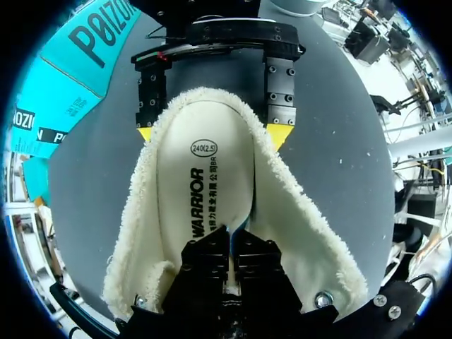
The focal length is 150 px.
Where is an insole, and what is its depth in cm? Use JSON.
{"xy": [206, 151], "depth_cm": 9.3}
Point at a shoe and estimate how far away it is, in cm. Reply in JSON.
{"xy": [210, 171], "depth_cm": 9.6}
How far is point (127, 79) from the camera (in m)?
0.141
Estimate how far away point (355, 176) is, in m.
0.120
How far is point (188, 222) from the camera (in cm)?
9.7
